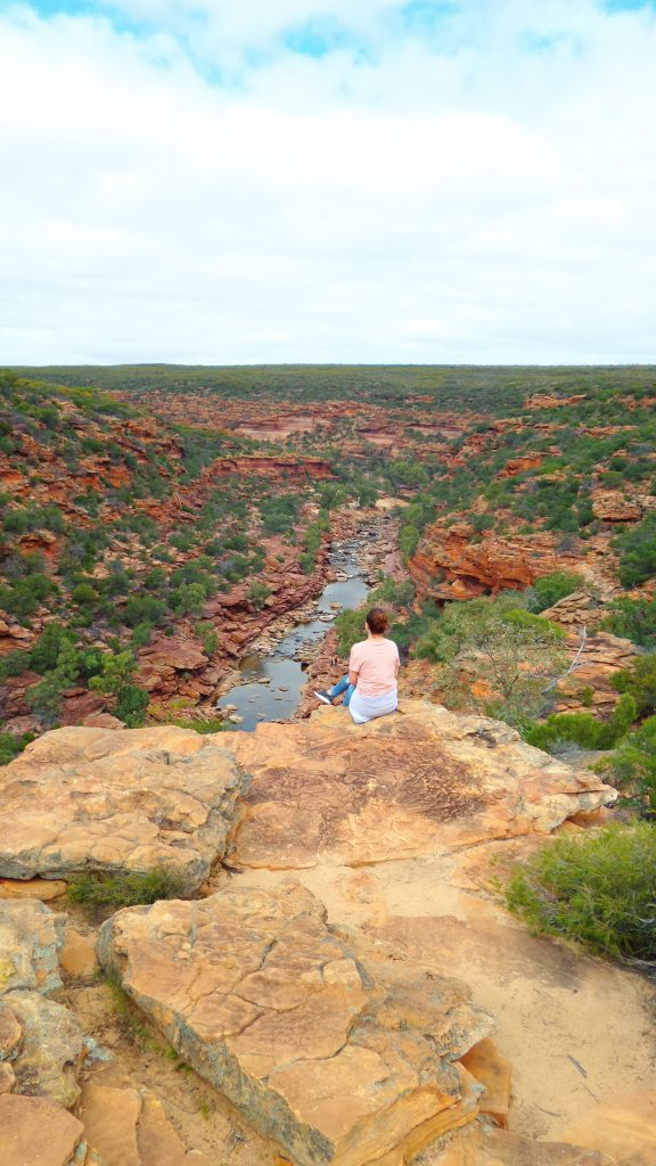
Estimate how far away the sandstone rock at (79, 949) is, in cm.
343.0
